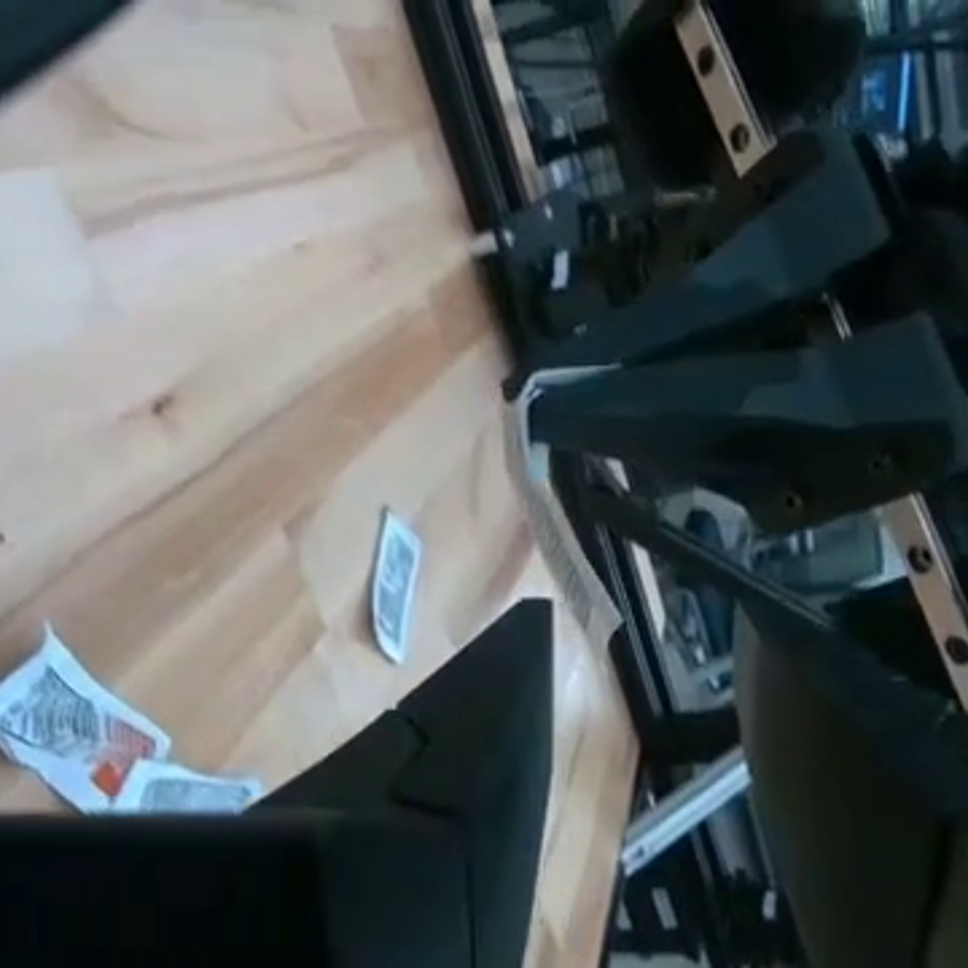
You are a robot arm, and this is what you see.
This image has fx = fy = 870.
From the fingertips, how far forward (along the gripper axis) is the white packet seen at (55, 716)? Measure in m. Roughly 0.08 meters ahead of the tips.
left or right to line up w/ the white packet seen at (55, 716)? Left, I think.
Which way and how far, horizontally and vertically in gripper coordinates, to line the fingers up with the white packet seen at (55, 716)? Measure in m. Move the gripper 0.14 meters left and 0.07 meters down.
